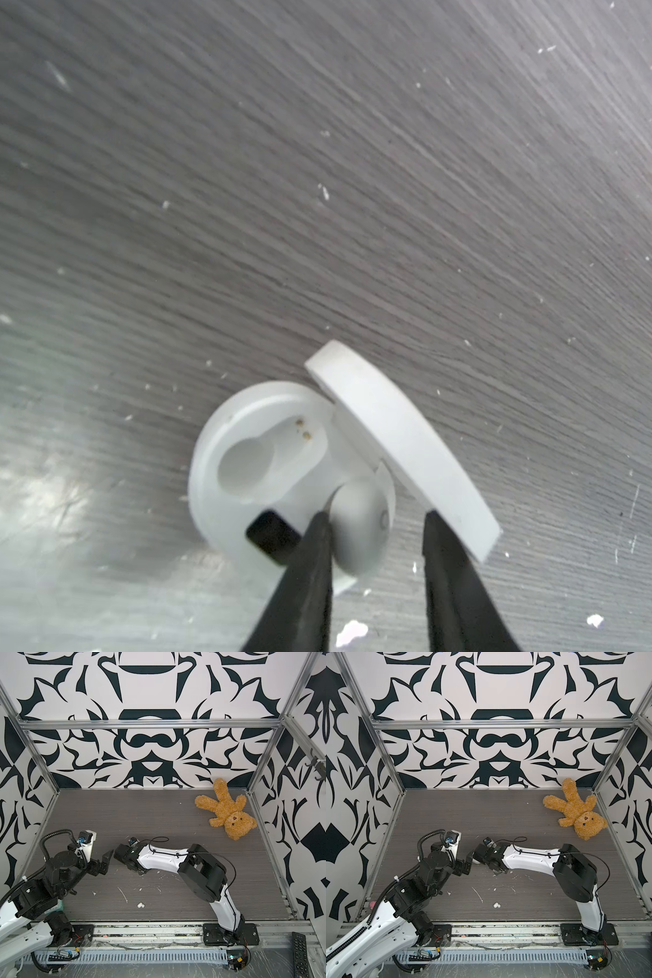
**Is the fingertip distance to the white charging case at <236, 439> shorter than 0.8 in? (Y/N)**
N

